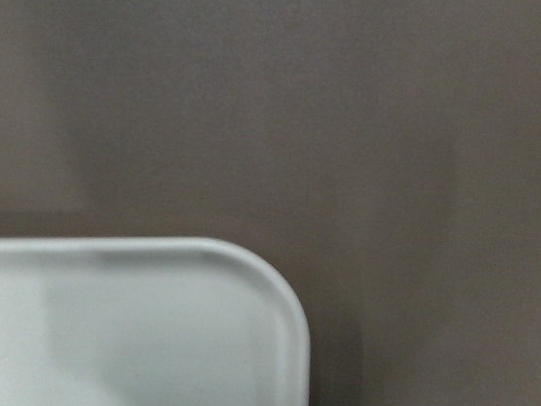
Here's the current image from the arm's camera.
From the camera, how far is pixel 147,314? 14.2 centimeters
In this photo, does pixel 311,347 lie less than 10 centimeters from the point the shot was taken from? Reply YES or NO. NO
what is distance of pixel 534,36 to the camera 13.4 centimeters
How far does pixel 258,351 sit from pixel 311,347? 1.7 centimeters
